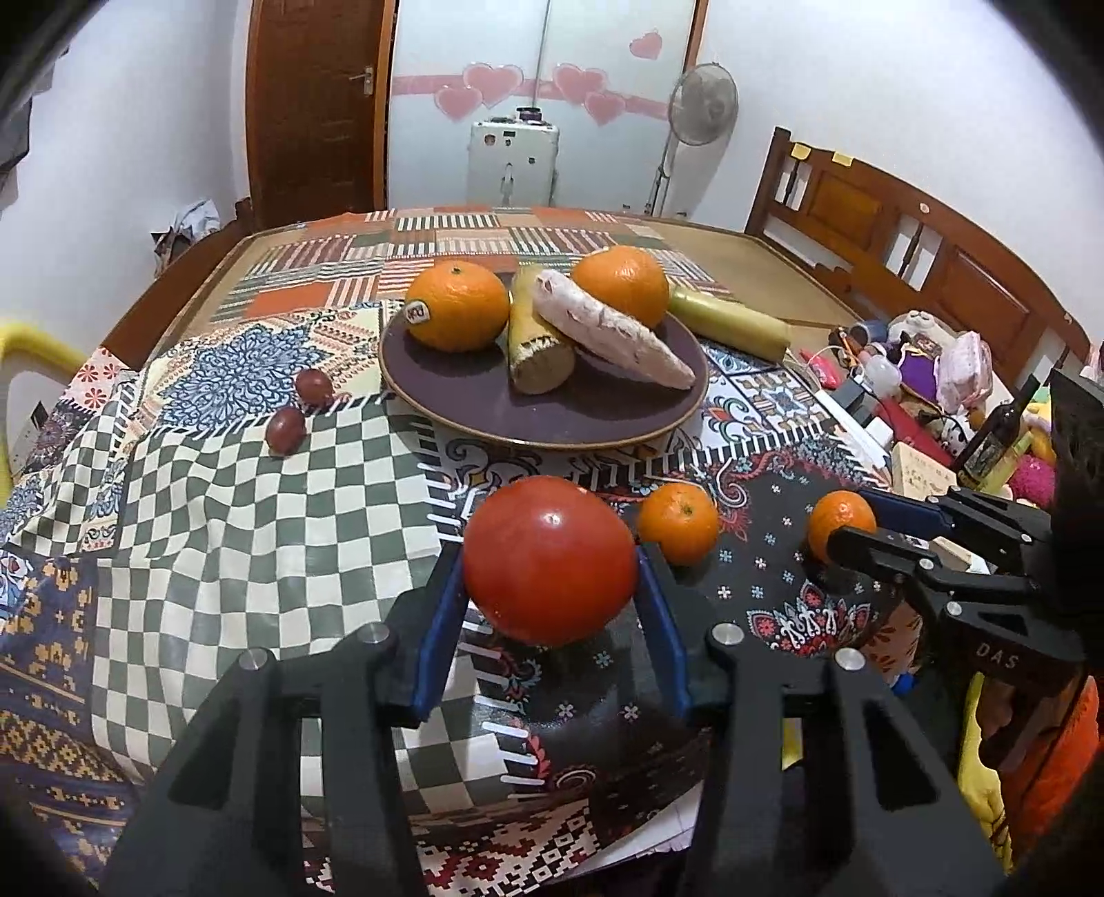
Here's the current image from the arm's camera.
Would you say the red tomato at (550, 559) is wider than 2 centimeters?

Yes

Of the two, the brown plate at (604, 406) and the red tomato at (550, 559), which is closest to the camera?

The red tomato

